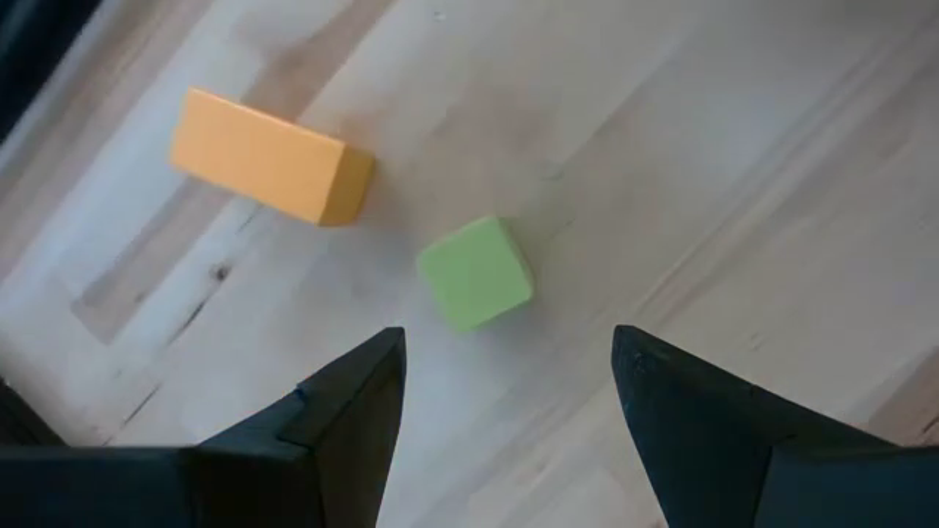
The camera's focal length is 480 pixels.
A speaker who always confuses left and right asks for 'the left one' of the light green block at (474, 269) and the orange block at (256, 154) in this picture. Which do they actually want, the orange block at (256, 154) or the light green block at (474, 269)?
The light green block
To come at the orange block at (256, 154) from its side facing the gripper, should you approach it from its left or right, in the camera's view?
Right
